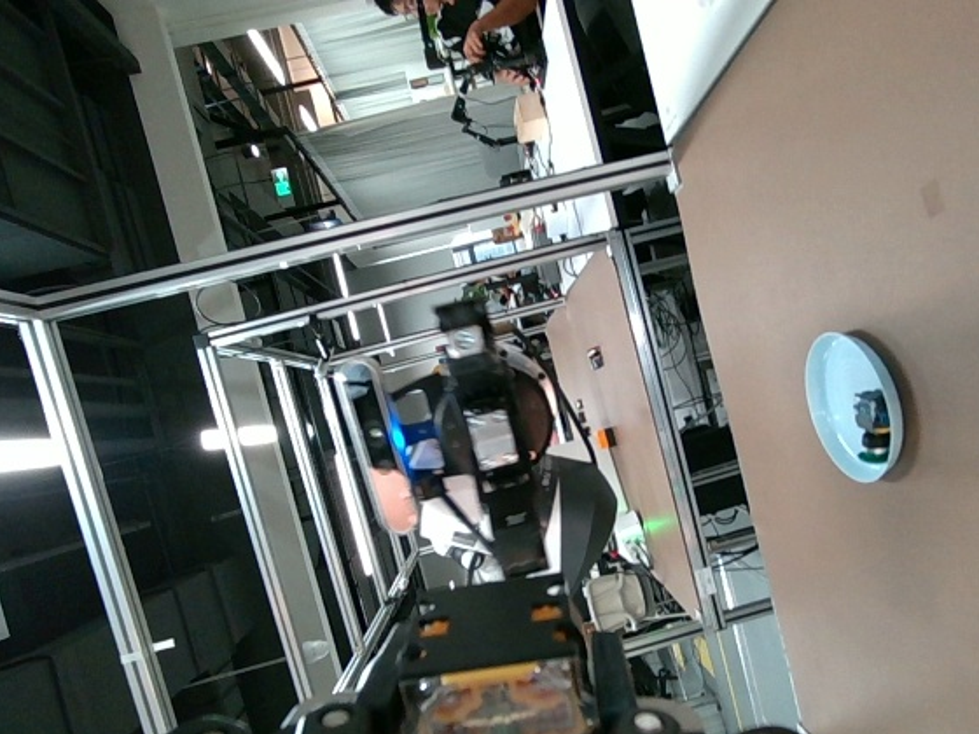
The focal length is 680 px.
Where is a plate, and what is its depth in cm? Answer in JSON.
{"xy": [845, 367], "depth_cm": 80.3}
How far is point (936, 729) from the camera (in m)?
0.837
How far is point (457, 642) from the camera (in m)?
0.134
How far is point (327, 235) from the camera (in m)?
1.208
